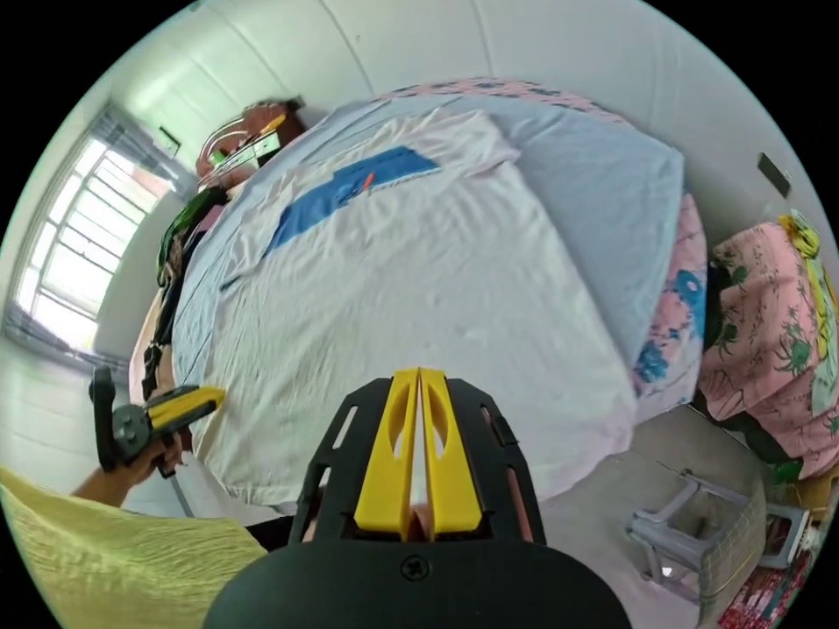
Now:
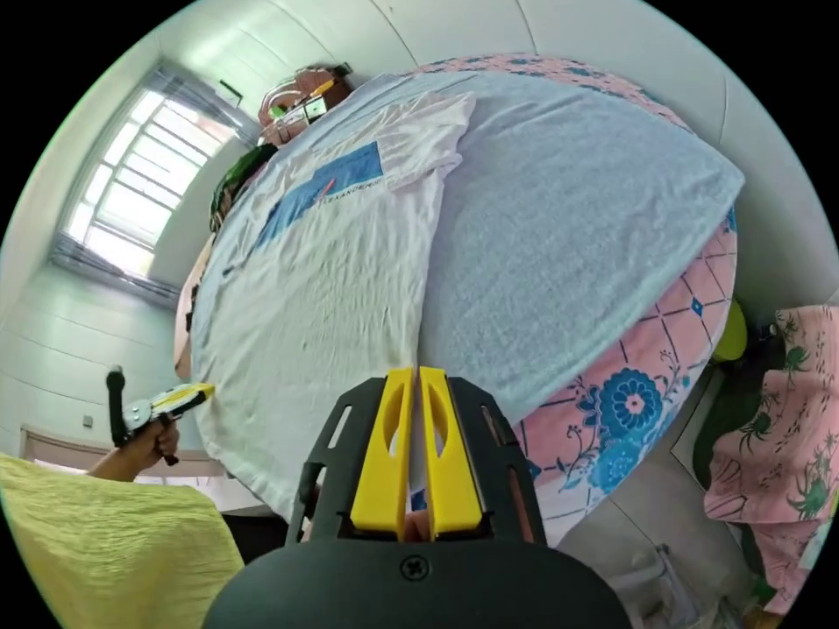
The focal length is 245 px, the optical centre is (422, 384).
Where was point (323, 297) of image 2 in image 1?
[441, 254]
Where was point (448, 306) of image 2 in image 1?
[577, 246]
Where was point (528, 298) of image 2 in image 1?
[619, 239]
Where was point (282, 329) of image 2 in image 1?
[384, 296]
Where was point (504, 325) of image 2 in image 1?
[617, 254]
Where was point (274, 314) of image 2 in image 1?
[358, 287]
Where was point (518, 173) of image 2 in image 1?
[563, 169]
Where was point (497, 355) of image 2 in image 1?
[624, 271]
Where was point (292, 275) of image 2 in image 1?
[370, 248]
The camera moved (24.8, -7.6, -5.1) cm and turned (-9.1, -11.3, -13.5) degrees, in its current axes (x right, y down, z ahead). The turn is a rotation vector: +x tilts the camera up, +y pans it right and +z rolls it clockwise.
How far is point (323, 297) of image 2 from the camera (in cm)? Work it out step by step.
In image 1: (441, 254)
Lens distortion: too large to triangulate
Depth by eye ≈ 29.5 cm
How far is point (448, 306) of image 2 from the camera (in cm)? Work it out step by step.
In image 1: (577, 246)
Lens distortion: too large to triangulate
Depth by eye ≈ 22.2 cm
